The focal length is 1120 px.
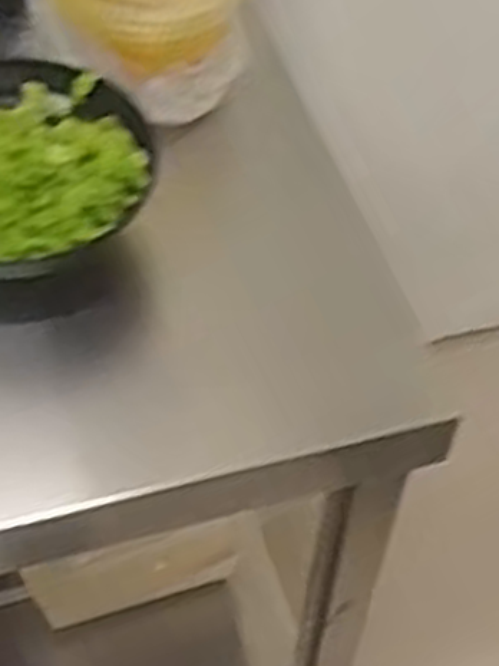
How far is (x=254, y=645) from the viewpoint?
1.20 m

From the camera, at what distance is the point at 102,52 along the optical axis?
0.81 metres

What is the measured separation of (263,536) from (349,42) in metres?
0.56

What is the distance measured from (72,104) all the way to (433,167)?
78.6cm

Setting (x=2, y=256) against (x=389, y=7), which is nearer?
(x=2, y=256)

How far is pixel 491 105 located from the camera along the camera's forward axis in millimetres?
1446

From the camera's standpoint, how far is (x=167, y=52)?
31.52 inches

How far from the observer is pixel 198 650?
1212 mm

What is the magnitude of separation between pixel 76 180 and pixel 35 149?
3.4 centimetres

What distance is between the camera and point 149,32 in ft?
2.64

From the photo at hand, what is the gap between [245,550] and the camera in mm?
1160

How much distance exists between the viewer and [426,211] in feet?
5.08

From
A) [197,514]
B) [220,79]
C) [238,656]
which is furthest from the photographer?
[238,656]

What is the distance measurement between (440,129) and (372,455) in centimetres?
83.5

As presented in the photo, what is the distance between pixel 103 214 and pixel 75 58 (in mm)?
143

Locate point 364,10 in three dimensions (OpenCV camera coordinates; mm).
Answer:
(124, -338, 1253)

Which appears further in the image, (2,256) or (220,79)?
(220,79)

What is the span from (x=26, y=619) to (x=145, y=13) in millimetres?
687

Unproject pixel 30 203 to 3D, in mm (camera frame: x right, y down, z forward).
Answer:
(-139, -81, 739)

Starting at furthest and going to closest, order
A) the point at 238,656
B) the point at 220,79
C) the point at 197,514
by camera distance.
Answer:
the point at 238,656 → the point at 220,79 → the point at 197,514

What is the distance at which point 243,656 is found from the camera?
120.2cm

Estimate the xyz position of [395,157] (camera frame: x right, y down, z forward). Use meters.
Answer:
(0.185, -0.219, 1.467)
